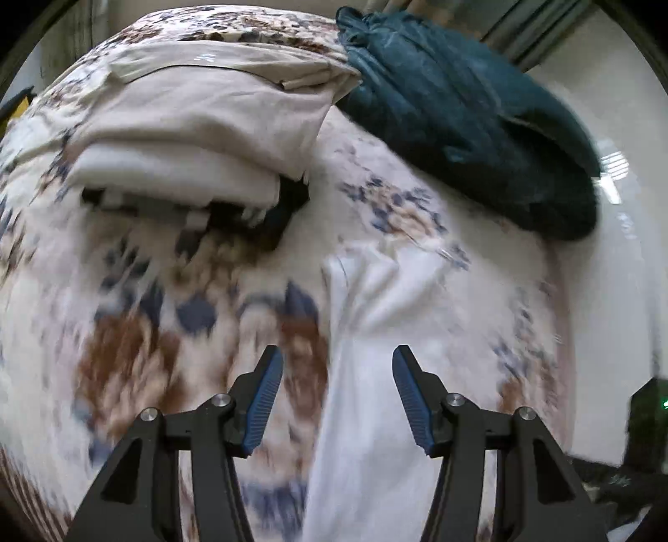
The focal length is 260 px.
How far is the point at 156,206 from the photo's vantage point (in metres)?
0.227

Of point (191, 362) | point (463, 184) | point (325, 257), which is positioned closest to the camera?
point (191, 362)

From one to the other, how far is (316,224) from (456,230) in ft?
0.899

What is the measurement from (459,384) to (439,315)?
11.1cm

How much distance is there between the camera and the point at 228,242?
0.272 meters

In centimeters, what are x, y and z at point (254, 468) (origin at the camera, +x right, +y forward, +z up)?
(-8.3, 20.1, -18.8)

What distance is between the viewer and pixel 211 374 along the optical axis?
22.1 cm

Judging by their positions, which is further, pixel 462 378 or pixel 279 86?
pixel 462 378

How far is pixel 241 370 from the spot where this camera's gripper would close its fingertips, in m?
0.151

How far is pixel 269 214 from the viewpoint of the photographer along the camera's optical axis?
0.262 metres

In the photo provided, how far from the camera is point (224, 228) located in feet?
0.903

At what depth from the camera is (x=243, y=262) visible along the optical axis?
10.73 inches

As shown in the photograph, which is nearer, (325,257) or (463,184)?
(325,257)

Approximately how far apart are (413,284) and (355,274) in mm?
92

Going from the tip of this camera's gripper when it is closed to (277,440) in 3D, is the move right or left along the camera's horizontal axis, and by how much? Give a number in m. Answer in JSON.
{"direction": "left", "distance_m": 0.061}

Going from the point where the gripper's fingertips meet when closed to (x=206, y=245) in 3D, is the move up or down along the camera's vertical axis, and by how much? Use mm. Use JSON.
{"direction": "up", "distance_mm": 76}

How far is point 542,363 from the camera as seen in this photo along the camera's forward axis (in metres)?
0.459

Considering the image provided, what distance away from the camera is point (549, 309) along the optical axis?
1.803ft

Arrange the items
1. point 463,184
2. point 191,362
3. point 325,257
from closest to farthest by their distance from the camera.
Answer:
point 191,362 < point 325,257 < point 463,184

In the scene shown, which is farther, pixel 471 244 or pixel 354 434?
pixel 471 244

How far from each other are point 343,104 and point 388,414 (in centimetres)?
54.8

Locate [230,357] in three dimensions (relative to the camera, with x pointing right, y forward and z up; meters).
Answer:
(-0.107, 0.235, -0.075)

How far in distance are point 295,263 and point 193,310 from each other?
12.8cm

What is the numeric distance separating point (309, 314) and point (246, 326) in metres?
0.073

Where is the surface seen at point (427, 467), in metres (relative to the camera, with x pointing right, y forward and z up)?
(0.129, 0.284, -0.266)

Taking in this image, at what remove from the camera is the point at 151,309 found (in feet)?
0.703

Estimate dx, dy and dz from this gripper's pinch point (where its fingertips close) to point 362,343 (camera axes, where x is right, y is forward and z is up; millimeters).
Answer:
(30, 171, -38)
